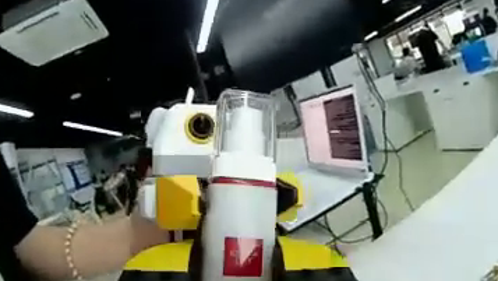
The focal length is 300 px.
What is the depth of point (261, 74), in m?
0.932
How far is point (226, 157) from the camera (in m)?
0.110
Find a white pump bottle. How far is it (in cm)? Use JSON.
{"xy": [239, 257], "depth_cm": 9.4}
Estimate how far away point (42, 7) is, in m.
2.084
